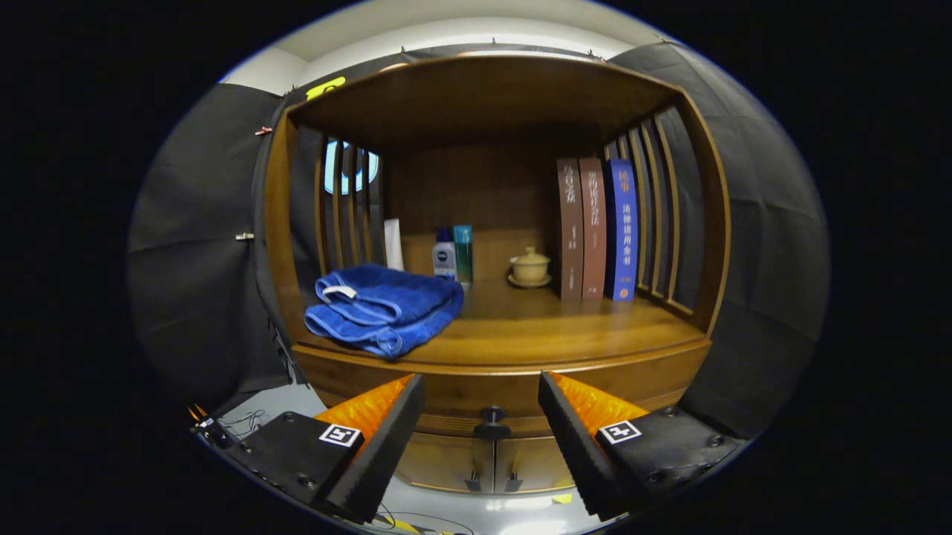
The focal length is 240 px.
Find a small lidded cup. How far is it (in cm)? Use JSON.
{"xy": [530, 266], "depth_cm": 44.1}
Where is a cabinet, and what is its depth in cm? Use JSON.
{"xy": [491, 371], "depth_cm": 21.1}
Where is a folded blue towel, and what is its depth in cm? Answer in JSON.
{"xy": [383, 307], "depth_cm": 26.2}
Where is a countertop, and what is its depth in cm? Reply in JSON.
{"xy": [535, 327], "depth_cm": 29.3}
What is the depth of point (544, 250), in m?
0.53
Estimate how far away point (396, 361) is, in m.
0.23
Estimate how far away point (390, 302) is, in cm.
25.7
